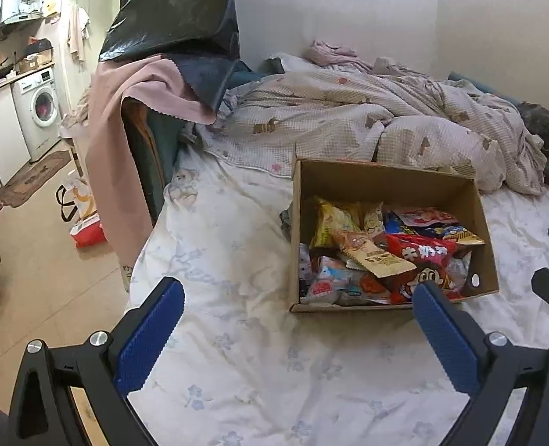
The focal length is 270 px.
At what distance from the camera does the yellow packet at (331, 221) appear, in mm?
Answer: roughly 348 millimeters
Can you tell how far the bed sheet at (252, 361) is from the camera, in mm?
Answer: roughly 293 millimeters
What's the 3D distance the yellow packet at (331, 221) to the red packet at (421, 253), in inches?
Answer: roughly 4.9 inches
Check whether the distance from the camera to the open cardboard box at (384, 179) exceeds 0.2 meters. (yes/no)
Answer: yes
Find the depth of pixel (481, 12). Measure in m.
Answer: roughly 0.893 meters
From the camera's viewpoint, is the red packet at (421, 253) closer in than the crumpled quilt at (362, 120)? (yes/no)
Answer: yes
